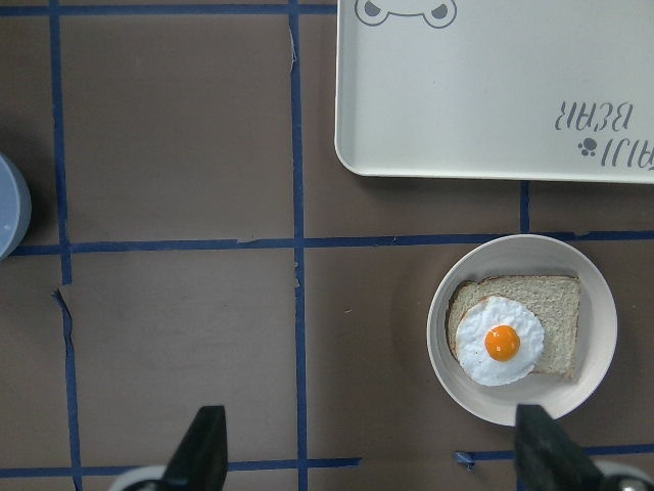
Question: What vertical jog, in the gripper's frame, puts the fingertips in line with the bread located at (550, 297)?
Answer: 3.2 cm down

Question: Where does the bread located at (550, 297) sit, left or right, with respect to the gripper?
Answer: right

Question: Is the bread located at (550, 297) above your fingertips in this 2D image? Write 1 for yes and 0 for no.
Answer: 1

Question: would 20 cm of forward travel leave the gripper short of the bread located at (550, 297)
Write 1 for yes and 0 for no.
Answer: 1

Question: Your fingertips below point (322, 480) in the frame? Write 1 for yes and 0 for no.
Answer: 0

